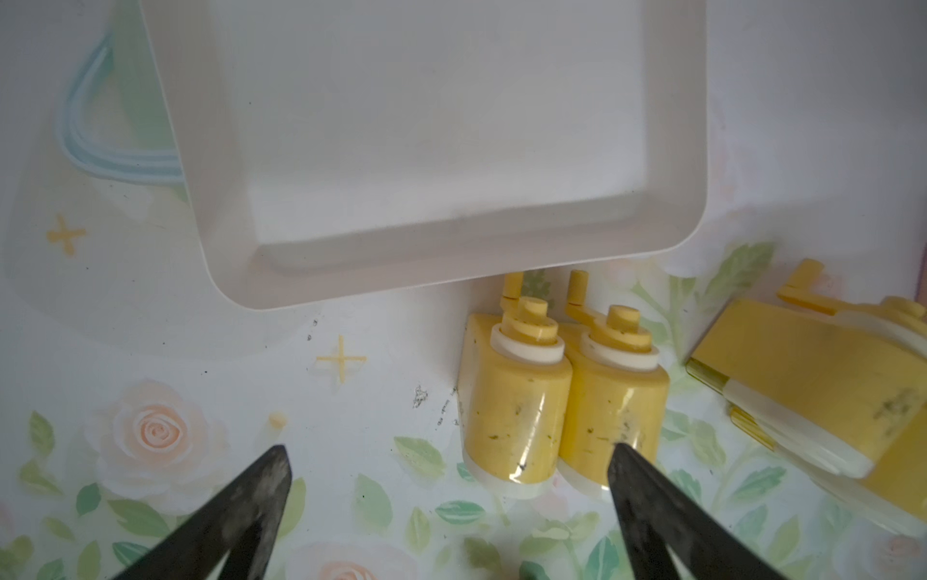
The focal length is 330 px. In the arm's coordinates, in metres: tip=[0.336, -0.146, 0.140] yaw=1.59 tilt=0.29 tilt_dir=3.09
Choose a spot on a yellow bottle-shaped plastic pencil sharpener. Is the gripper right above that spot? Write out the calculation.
Yellow bottle-shaped plastic pencil sharpener: pixel (516, 371)
Spot straight below the gripper: (450, 323)
Error right in the picture ≈ 0.029 m
Error up in the picture ≈ 0.003 m
Picture right, in the arm's axes = (cos(yaw), sin(yaw)) = (cos(1.59), sin(1.59)) = (-0.019, 1.000)
Picture up, in the arm's axes = (-sin(yaw), cos(yaw)) = (-1.000, -0.019)
Move = error right × picture right + error up × picture up = 0.029 × (-0.019, 1.000) + 0.003 × (-1.000, -0.019) = (-0.004, 0.029) m
New position = tip + move = (0.336, -0.146) + (-0.004, 0.029) = (0.332, -0.117) m
Distance to move = √((-0.004)² + 0.029²) = 0.029 m
Lined up (within 0.02 m)? 0.029 ≥ 0.02, so no
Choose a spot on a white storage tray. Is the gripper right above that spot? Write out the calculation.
White storage tray: pixel (407, 141)
Spot straight below the gripper: (450, 323)
Error right in the picture ≈ -0.026 m
Error up in the picture ≈ 0.111 m
Picture right, in the arm's axes = (cos(yaw), sin(yaw)) = (cos(1.59), sin(1.59)) = (-0.019, 1.000)
Picture up, in the arm's axes = (-sin(yaw), cos(yaw)) = (-1.000, -0.019)
Move = error right × picture right + error up × picture up = -0.026 × (-0.019, 1.000) + 0.111 × (-1.000, -0.019) = (-0.111, -0.028) m
New position = tip + move = (0.336, -0.146) + (-0.111, -0.028) = (0.225, -0.174) m
Distance to move = √((-0.111)² + (-0.028)²) = 0.114 m
Lined up (within 0.02 m)? 0.114 ≥ 0.02, so no
